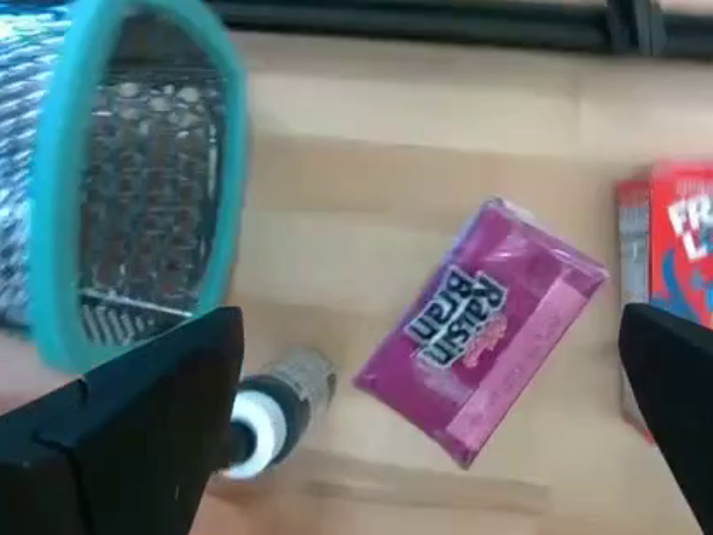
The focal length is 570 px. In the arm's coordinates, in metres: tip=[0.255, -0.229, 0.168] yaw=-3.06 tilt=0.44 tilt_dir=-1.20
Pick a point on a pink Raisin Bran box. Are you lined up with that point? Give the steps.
Pink Raisin Bran box: pixel (483, 333)
Where the gripper would land: (454, 314)
Offset right in the image ≈ 0.009 m
Offset up in the image ≈ -0.005 m
Image right, in the arm's axes = (cos(yaw), sin(yaw)) = (cos(-3.06), sin(-3.06)) = (-0.997, -0.082)
Image up, in the arm's axes = (-sin(yaw), cos(yaw)) = (0.082, -0.997)
Move = offset right · image right + offset up · image up = 0.009 · (-0.997, -0.082) + (-0.005) · (0.082, -0.997) = (-0.009, 0.004) m
Goal = tip + move = (0.255, -0.229) + (-0.009, 0.004) = (0.246, -0.225) m
Distance to move = √((-0.009)² + 0.004²) = 0.010 m
Lined up (within 0.02 m)? 0.010 < 0.02, so yes
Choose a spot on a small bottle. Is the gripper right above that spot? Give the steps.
Small bottle: pixel (267, 416)
Where the gripper would land: (454, 314)
Offset right in the image ≈ -0.066 m
Offset up in the image ≈ -0.038 m
Image right, in the arm's axes = (cos(yaw), sin(yaw)) = (cos(-3.06), sin(-3.06)) = (-0.997, -0.082)
Image up, in the arm's axes = (-sin(yaw), cos(yaw)) = (0.082, -0.997)
Move = offset right · image right + offset up · image up = -0.066 · (-0.997, -0.082) + (-0.038) · (0.082, -0.997) = (0.063, 0.043) m
Goal = tip + move = (0.255, -0.229) + (0.063, 0.043) = (0.318, -0.186) m
Distance to move = √(0.063² + 0.043²) = 0.076 m
Lined up (within 0.02 m)? 0.076 ≥ 0.02, so no
